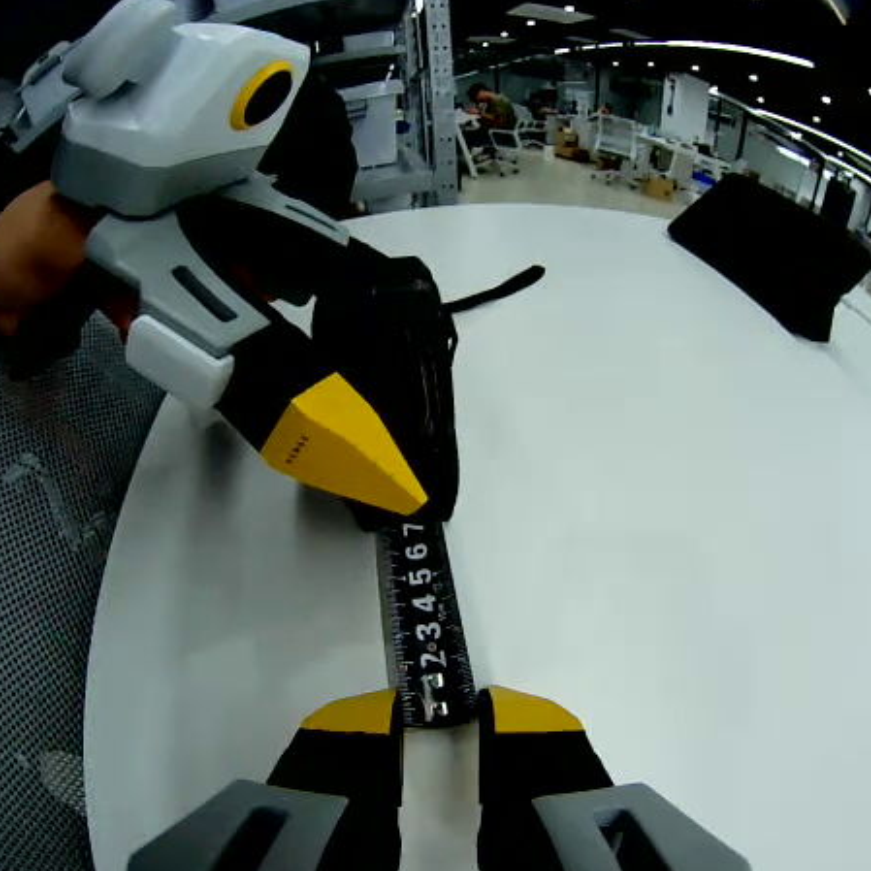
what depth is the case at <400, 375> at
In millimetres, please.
128 mm
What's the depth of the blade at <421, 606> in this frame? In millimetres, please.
132 mm
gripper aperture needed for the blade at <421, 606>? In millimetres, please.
24 mm
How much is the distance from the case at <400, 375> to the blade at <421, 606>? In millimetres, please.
76 mm
